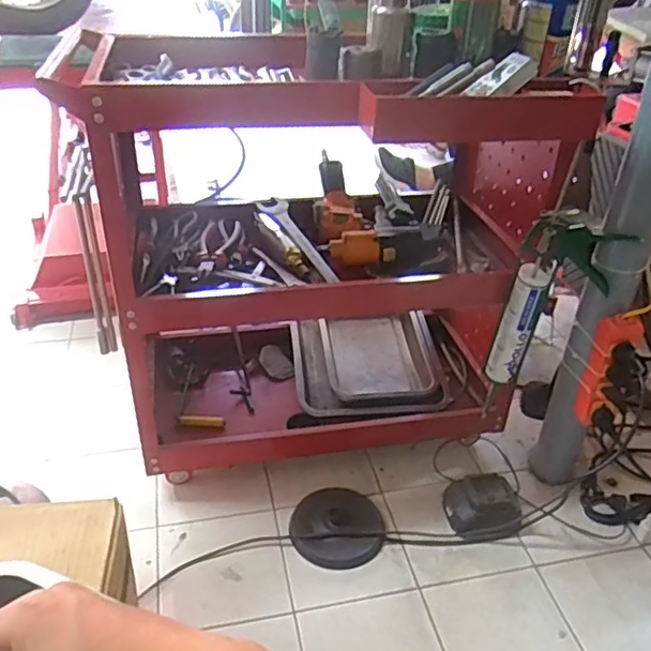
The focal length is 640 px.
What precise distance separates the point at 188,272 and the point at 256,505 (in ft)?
1.37

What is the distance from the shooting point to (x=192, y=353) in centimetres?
128.4

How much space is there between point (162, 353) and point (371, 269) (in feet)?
1.56

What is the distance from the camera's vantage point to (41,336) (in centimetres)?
143.7

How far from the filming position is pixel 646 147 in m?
0.84

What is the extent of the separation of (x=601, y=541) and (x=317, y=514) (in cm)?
47.5

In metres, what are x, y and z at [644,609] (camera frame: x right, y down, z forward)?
(0.484, 0.432, 0.964)

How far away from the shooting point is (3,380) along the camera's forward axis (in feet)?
4.26

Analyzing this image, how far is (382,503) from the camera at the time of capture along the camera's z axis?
3.663 feet

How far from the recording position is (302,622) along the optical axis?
93.3cm

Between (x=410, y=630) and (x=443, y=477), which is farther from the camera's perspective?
(x=443, y=477)

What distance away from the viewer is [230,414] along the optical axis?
3.898ft

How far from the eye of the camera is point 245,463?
1170 millimetres

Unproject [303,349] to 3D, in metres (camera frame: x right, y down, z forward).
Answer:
(-0.045, 0.049, 1.304)

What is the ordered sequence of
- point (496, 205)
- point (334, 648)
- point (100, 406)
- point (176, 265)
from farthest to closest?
point (100, 406), point (496, 205), point (176, 265), point (334, 648)

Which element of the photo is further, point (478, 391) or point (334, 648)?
point (478, 391)

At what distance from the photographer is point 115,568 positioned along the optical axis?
1.663 ft

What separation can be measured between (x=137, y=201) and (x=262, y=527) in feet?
1.97

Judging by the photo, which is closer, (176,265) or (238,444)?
(176,265)

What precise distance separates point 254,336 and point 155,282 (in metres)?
0.37

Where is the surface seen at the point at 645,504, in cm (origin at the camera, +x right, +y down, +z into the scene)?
(55.2, 31.0, 109.7)

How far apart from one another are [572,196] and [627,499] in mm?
691

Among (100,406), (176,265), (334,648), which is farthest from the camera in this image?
(100,406)
